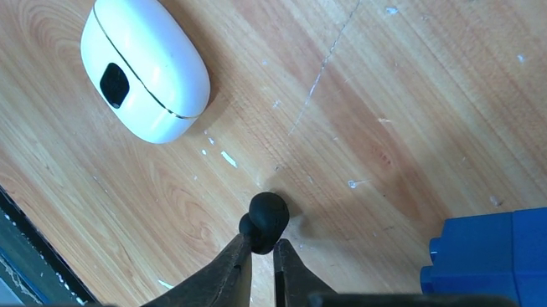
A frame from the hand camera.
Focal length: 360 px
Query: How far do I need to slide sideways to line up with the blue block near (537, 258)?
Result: 6.8 cm right
